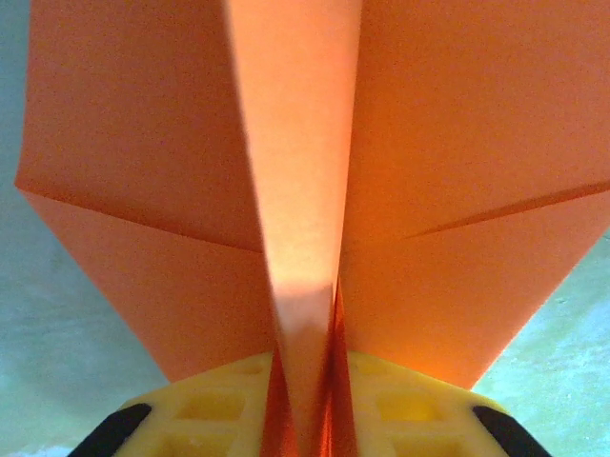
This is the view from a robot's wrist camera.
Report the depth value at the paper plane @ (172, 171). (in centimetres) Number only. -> 7.4
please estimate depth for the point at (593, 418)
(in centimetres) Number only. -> 10.4
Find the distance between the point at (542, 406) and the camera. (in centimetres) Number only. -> 10.2
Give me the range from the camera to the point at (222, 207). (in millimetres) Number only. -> 75
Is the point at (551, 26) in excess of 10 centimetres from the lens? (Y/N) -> N
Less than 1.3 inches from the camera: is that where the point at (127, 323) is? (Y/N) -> N
